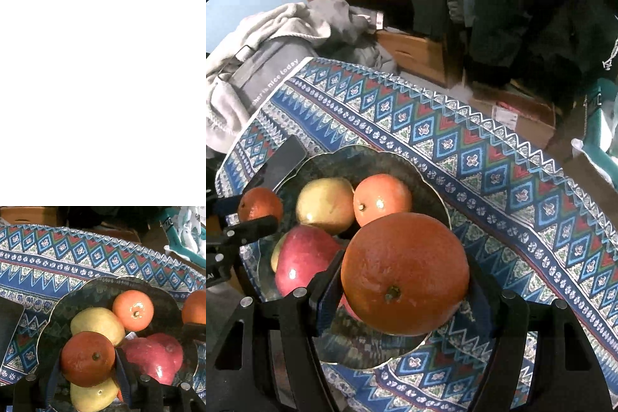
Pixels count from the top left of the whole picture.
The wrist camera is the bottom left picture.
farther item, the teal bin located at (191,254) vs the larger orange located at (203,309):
the teal bin
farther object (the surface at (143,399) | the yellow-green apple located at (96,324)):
the yellow-green apple located at (96,324)
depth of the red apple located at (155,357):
0.12 m
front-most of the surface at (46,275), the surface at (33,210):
the surface at (46,275)
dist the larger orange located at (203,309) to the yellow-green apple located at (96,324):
0.12 m
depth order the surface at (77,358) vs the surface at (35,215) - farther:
the surface at (35,215)
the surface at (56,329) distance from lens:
0.17 m
